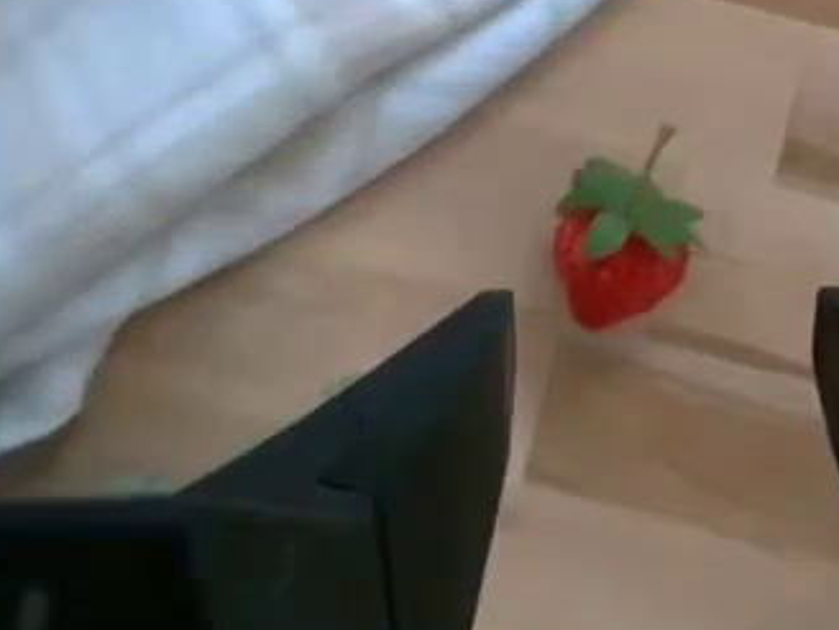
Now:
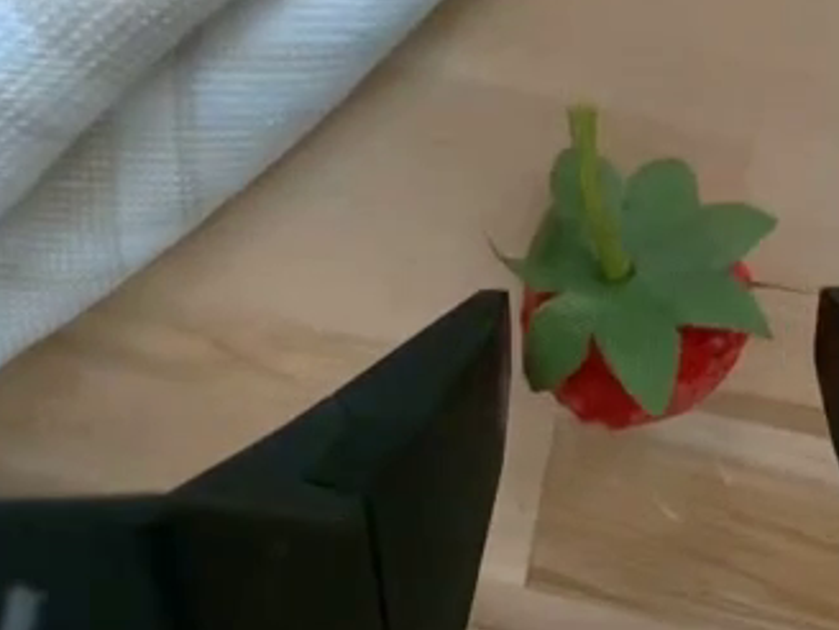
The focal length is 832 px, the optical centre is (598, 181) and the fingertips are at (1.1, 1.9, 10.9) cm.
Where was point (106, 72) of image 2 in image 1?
[350, 76]
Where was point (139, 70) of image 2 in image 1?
[362, 80]
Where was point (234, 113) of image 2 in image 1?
[400, 117]
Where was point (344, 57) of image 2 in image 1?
[466, 93]
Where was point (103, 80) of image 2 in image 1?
[345, 81]
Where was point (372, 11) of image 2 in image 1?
[486, 68]
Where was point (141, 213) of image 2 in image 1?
[329, 175]
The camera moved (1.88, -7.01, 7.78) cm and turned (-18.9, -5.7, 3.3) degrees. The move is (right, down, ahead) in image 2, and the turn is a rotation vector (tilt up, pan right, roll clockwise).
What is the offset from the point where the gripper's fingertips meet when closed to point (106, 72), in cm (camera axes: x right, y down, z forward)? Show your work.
Match in image 1: (350, 76)
Lens distortion: small
With the camera's turn undone = (350, 76) rotated by (18.9, 5.7, -3.3) degrees = (404, -205)
Shift in x = 404 - 106 = 298 px
Pixels from centre = 404 - 598 = -194 px
Depth = (focal length * move right - pixels from centre * move ahead) / shift = (832 * 1.88 - (-194) * 7.78) / 298 = (1564.16 - (-1509.32)) / 298 = 3073.48 / 298 = 10.3 cm
Right of the camera = (x - centre x) * depth / focal length = (106 - 598) * 10.3 / 832 = -6.1 cm
Down from the camera = (y - centre y) * depth / focal length = (72 - 181) * 10.3 / 832 = -1.3 cm
From the fingertips = (right, down, depth) - fingertips = (-6.1, -1.3, 10.3) - (1.1, 1.9, 10.9) = (-7.2, -3.2, -0.6) cm
Is that point where the fingertips would close? no
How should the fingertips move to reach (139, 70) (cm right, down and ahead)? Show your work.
Match in image 1: (362, 80)
Lens distortion: small
With the camera's turn undone = (362, 80) rotated by (18.9, 5.7, -3.3) degrees = (417, -202)
Shift in x = 417 - 139 = 278 px
Pixels from centre = 417 - 598 = -181 px
Depth = (focal length * move right - pixels from centre * move ahead) / shift = (832 * 1.88 - (-181) * 7.78) / 278 = (1564.16 - (-1408.18)) / 278 = 2972.34 / 278 = 10.7 cm
Right of the camera = (x - centre x) * depth / focal length = (139 - 598) * 10.7 / 832 = -5.9 cm
Down from the camera = (y - centre y) * depth / focal length = (70 - 181) * 10.7 / 832 = -1.4 cm
From the fingertips = (right, down, depth) - fingertips = (-5.9, -1.4, 10.7) - (1.1, 1.9, 10.9) = (-7.0, -3.3, -0.2) cm
Is that point where the fingertips would close? no
